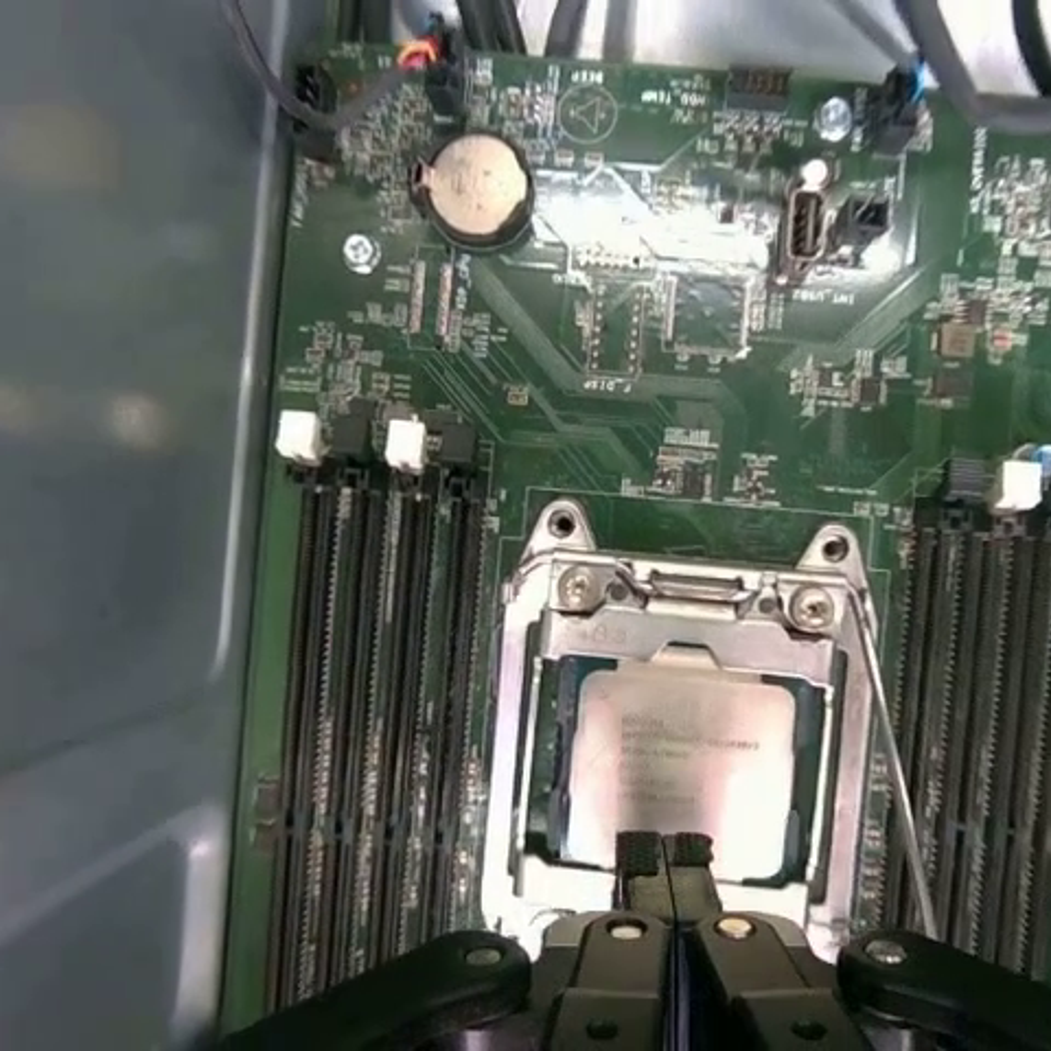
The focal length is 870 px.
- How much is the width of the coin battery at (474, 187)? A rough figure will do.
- 1 inch.
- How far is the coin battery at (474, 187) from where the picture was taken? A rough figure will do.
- 7 inches.
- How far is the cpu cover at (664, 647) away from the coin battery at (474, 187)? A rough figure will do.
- 4 inches.
